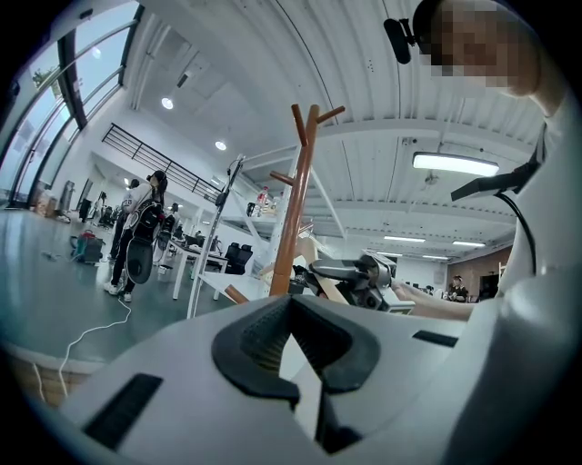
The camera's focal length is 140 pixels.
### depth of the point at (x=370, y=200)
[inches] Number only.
111

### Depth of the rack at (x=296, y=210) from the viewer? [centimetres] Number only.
27

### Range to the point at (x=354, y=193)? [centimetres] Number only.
277

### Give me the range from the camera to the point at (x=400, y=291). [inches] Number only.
8

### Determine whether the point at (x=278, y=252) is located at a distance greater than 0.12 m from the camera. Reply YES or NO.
YES

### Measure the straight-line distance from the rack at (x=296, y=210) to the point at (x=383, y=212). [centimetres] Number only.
370

